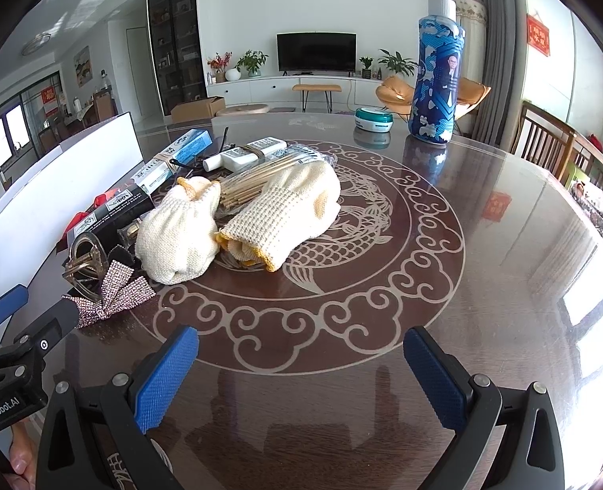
Prompt: distance camera the spot at (422, 318)
(a) 10.1 cm
(b) 20.3 cm
(c) 28.8 cm
(d) 14.3 cm
Response: d

Prompt: Determine whether the spot at (491, 345) or the spot at (124, 110) is closer to the camera.
(a) the spot at (124, 110)
(b) the spot at (491, 345)
Response: b

Prompt: Pick the farther one: the spot at (302, 193) or the spot at (148, 391).
(a) the spot at (148, 391)
(b) the spot at (302, 193)
Response: b

